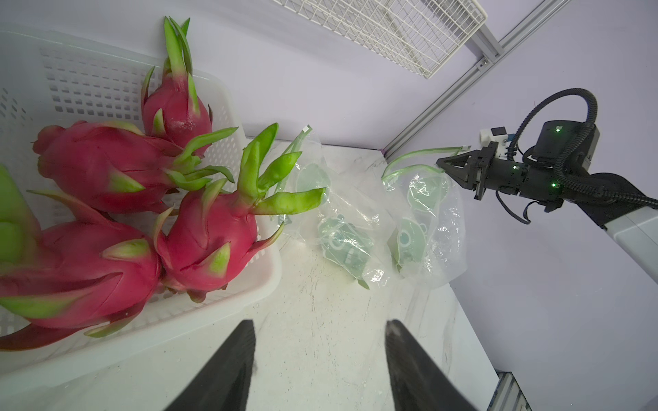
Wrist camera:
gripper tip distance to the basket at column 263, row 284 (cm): 20.4
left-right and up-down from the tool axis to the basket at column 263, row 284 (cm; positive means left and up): (+7.3, -12.2)
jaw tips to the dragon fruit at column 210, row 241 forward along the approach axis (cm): 13.2
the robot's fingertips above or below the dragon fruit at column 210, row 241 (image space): below
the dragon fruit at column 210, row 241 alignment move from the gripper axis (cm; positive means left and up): (+11.6, -5.3)
